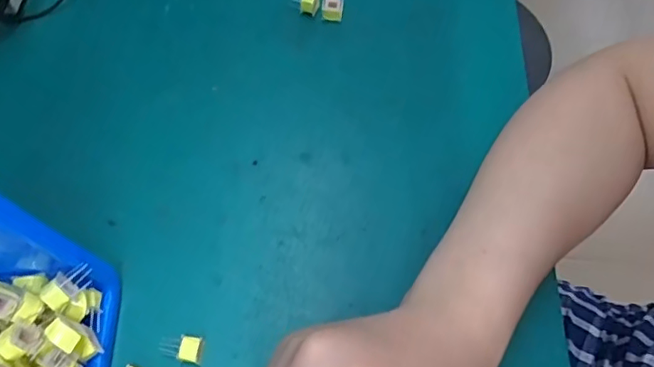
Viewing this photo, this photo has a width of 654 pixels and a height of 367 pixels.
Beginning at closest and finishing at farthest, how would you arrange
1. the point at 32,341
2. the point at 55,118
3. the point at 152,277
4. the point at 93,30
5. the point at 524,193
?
the point at 32,341
the point at 524,193
the point at 152,277
the point at 55,118
the point at 93,30

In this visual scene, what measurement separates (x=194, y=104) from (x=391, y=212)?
158mm

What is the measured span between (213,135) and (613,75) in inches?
10.24

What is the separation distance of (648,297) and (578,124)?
105.8 cm

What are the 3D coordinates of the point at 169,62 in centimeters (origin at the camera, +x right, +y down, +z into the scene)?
(-11.9, -9.1, 39.8)

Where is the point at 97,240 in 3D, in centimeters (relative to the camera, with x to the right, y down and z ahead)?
(-14.2, 3.5, 32.8)

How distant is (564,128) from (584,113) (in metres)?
0.02

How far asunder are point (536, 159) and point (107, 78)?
0.30 metres

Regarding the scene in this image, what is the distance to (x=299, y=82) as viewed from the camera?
395mm

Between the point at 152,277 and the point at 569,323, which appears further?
the point at 569,323

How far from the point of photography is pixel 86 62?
15.39 inches

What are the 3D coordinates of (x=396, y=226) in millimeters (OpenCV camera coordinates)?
(45, 28, 348)

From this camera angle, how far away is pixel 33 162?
0.34m

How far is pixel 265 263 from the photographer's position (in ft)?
1.08

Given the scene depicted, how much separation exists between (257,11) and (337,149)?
0.14 metres

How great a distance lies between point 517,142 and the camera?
310 mm

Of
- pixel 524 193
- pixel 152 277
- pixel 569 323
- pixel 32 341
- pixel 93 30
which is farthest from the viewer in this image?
pixel 569 323

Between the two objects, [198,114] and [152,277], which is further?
[198,114]

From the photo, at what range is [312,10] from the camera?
1.361 feet

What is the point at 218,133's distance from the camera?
371mm

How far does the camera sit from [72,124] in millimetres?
365

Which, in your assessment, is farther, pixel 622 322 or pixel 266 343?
pixel 622 322

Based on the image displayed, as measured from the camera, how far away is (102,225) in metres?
0.34
